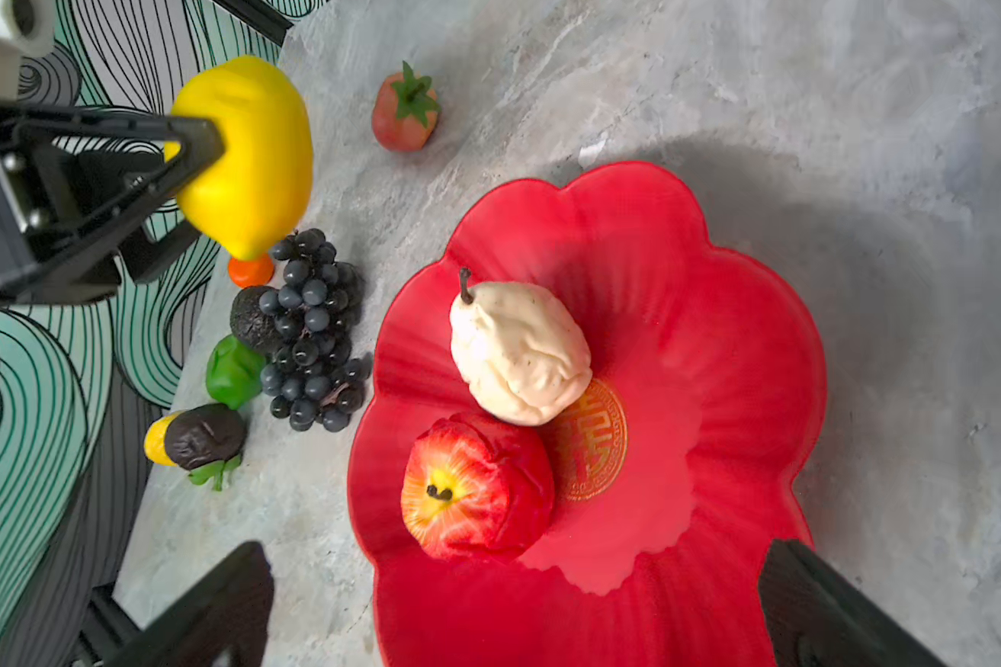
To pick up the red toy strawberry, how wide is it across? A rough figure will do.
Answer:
Maybe 54 mm.
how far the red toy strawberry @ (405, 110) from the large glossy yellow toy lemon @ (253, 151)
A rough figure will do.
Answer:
Looks like 210 mm.
